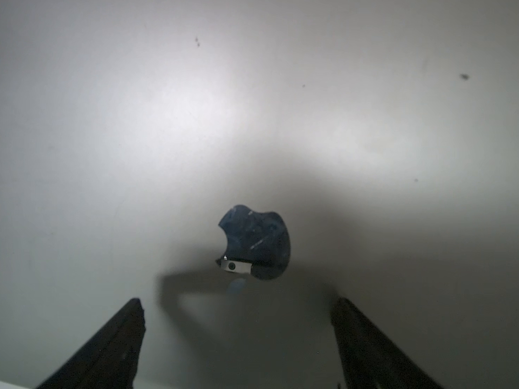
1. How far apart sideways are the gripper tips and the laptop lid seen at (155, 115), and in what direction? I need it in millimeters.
left: 33
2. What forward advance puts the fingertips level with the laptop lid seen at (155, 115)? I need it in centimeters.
2.8
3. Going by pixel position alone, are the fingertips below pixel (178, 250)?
yes
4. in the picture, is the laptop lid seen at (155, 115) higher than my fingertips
yes
